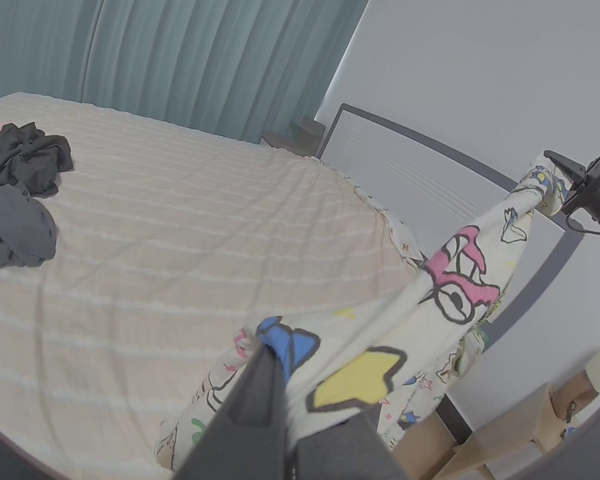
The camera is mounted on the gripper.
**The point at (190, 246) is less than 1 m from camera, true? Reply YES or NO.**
YES

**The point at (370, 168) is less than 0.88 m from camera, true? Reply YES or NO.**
NO

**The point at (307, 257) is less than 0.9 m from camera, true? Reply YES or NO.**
YES

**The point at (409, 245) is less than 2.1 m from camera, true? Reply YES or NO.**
YES

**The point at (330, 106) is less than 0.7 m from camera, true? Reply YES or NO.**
NO

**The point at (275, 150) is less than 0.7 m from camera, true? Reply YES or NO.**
NO

